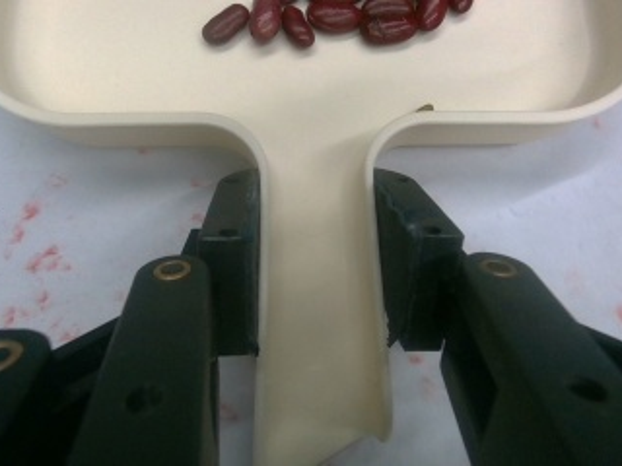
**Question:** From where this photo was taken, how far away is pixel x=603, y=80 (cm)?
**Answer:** 10.9

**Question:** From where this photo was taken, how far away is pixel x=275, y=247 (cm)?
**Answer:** 10.2

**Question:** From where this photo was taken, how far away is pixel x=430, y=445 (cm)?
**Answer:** 10.2

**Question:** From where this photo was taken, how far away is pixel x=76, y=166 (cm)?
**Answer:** 11.2

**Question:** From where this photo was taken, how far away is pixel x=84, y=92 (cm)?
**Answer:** 10.7

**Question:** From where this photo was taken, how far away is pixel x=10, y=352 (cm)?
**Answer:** 5.2

